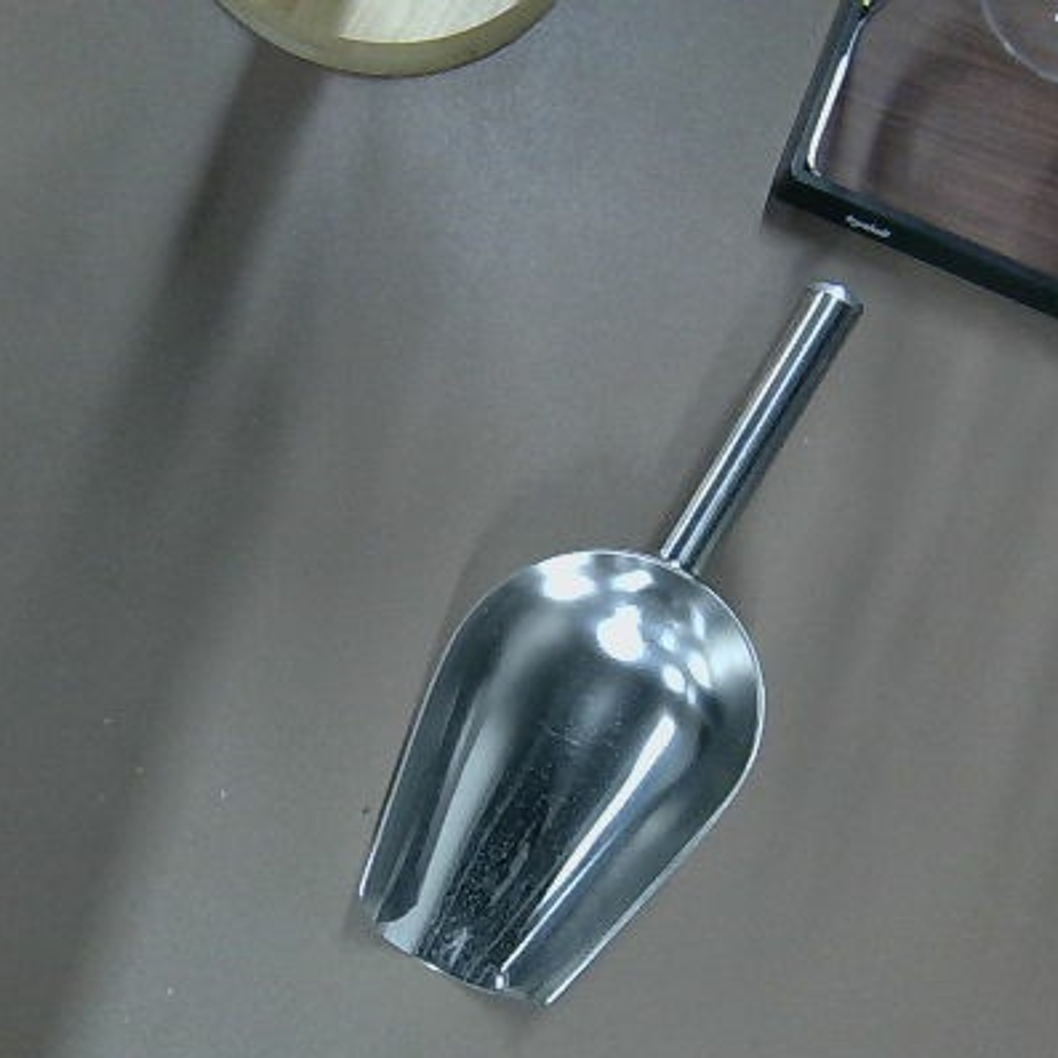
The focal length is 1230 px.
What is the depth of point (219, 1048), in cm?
39.0
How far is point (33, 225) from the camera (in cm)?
39.1
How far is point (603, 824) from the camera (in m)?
0.378
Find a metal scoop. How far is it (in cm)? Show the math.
Position in the image: (587, 731)
Edge pixels: (548, 559), (759, 731)
Span in the image = √((759 - 548)² + (731 - 559)²) = 272 px
Physical span ≈ 8.1 cm
Distance = focal length × physical span / span in the image = 1230 × 8.1 / 272 = 36.6 cm
